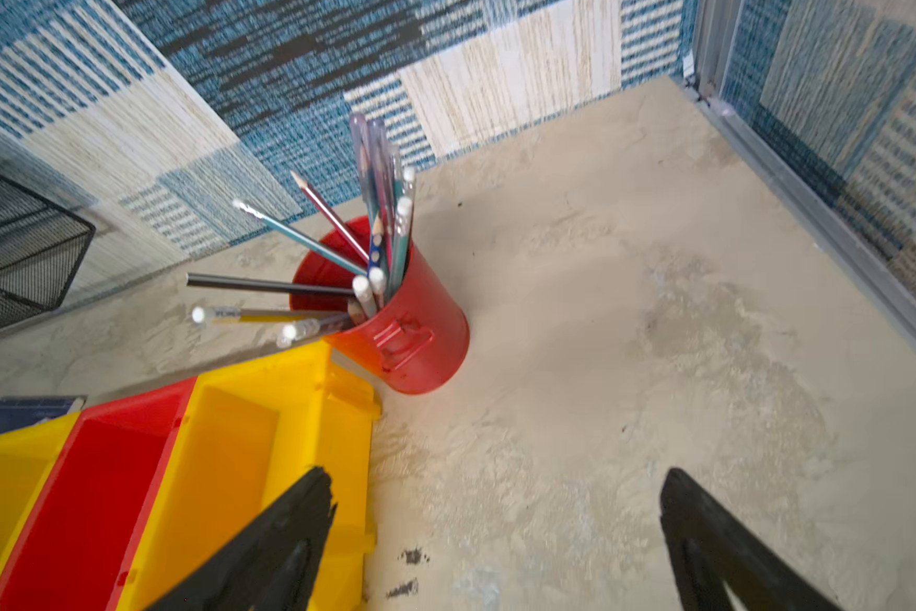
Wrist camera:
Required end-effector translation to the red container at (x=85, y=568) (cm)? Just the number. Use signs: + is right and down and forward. -32.8, 22.3, 10.2
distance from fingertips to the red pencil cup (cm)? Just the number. 16.6
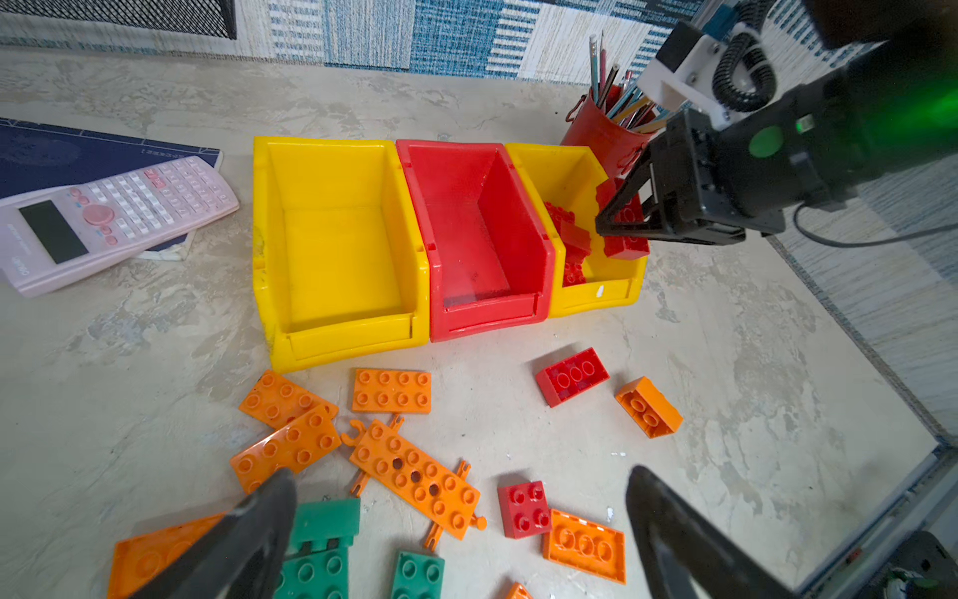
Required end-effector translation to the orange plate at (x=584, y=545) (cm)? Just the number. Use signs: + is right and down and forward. 9.7, 19.4, 8.6
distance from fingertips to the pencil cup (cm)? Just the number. 42.0
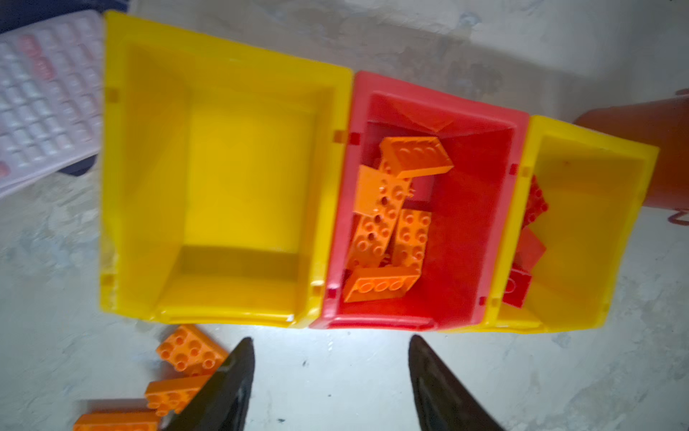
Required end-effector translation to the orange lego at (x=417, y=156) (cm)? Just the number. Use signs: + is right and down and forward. 7.3, -3.5, 13.2
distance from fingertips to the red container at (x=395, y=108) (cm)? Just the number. 13.7
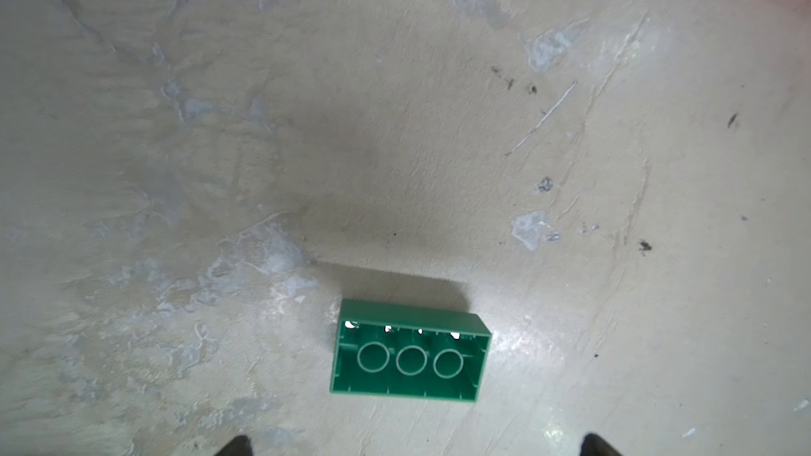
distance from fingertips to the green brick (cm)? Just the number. 5.3
